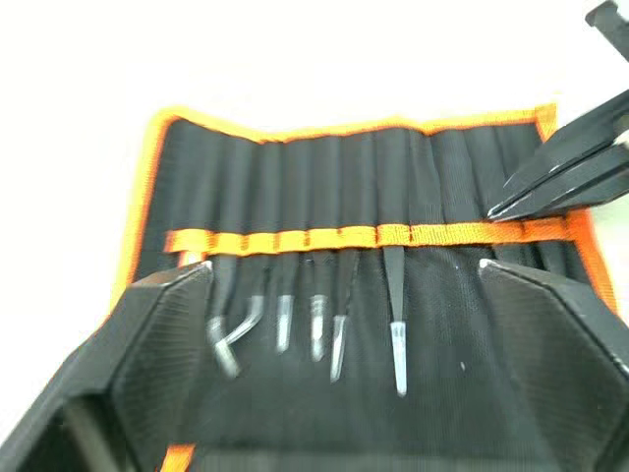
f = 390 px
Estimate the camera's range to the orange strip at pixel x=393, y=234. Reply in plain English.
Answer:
Measured from the camera, the orange strip at pixel x=393, y=234 is 17.6 centimeters away.
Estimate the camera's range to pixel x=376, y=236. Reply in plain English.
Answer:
Measured from the camera, pixel x=376, y=236 is 18.0 centimeters away.
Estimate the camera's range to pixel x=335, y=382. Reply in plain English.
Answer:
Measured from the camera, pixel x=335, y=382 is 15.8 centimeters away.
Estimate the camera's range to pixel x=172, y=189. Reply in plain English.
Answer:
Measured from the camera, pixel x=172, y=189 is 19.4 centimeters away.
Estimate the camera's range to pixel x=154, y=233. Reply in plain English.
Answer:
Measured from the camera, pixel x=154, y=233 is 18.7 centimeters away.
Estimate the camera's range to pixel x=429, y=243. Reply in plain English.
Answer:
Measured from the camera, pixel x=429, y=243 is 17.3 centimeters away.
